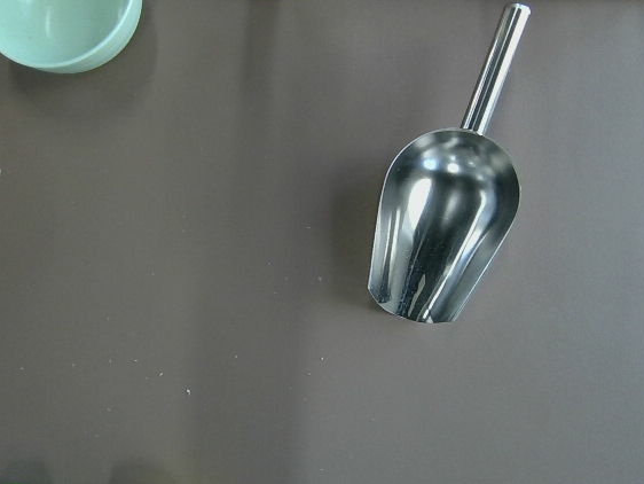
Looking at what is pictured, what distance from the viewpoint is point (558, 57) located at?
0.43 meters

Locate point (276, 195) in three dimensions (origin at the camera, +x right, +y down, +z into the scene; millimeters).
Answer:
(-38, -39, 441)

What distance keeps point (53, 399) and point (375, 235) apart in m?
0.30

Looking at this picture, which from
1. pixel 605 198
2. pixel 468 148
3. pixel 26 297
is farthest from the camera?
pixel 26 297

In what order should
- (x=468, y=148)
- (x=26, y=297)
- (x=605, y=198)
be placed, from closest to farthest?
(x=468, y=148) → (x=605, y=198) → (x=26, y=297)

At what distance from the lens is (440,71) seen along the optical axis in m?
0.44

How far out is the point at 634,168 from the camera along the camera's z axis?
42.1 cm

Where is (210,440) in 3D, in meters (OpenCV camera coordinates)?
(-0.091, 0.162, 0.430)

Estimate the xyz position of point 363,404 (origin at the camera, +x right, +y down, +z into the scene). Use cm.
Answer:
(3.3, 13.0, 42.3)

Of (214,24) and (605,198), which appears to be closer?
(605,198)

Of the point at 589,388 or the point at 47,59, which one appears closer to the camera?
the point at 589,388

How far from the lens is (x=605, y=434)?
1.336 feet

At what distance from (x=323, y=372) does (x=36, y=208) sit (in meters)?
0.29

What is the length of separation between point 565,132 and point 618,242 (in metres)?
0.10

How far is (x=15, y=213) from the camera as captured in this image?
18.03 inches

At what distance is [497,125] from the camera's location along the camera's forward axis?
1.417 ft

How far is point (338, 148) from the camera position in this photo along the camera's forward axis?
440mm

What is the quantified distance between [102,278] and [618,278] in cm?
41.8

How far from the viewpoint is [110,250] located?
1.472ft

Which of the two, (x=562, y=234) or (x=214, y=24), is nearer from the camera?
(x=562, y=234)

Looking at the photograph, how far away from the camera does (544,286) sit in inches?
16.51

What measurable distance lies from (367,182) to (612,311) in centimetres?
21.5

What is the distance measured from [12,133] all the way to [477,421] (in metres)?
0.46
